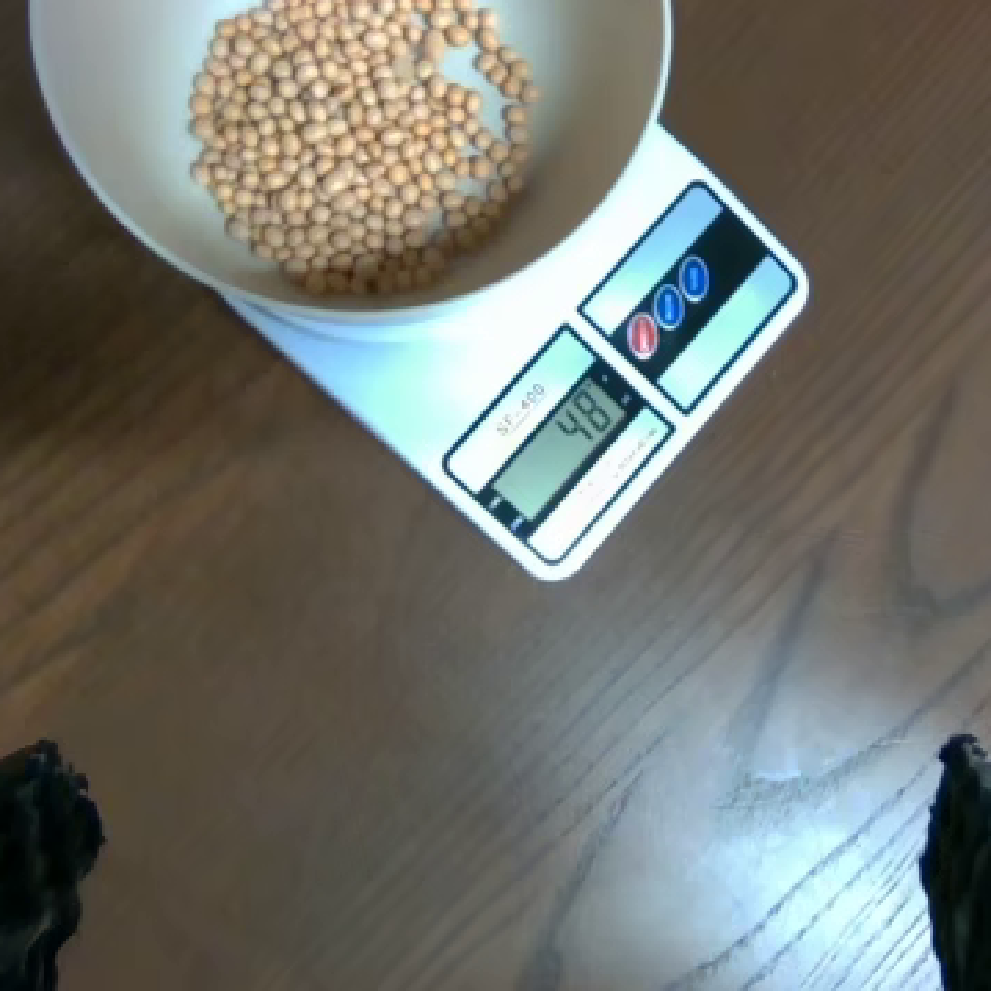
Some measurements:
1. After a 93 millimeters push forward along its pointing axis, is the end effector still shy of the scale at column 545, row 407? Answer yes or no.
yes
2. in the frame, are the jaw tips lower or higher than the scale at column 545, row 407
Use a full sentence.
In the frame, the jaw tips appear lower than the scale at column 545, row 407.
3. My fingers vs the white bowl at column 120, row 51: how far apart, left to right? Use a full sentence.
To be in line with the white bowl, the fingertips should slide 113 millimeters to the left.
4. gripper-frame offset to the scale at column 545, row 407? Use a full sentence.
Measured from the fingertips in the gripper's own frame, the scale at column 545, row 407 lies 10 millimeters to the right, 38 millimeters down and 225 millimeters forward.
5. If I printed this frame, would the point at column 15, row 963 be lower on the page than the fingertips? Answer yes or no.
Yes.
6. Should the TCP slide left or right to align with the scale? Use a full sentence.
Measured against the claw, the scale lies right.
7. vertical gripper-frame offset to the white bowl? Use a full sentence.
Relative to where the jaws point in the wrist view, the white bowl is 75 millimeters up.
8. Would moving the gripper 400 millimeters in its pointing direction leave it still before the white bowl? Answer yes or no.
no
